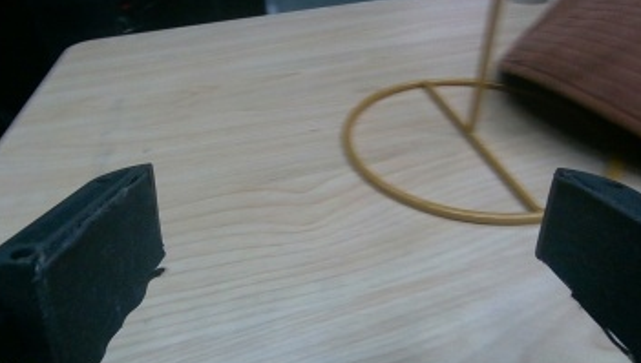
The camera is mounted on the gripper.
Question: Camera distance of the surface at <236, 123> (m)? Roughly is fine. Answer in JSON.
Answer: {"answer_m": 0.29}

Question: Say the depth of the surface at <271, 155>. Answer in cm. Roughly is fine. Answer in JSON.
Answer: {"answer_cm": 25}

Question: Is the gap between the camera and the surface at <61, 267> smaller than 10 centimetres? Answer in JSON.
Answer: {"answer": true}

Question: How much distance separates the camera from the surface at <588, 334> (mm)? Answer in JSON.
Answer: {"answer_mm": 150}

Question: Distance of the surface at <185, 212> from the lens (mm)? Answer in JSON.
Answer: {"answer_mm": 217}

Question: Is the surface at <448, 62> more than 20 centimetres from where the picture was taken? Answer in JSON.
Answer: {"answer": true}

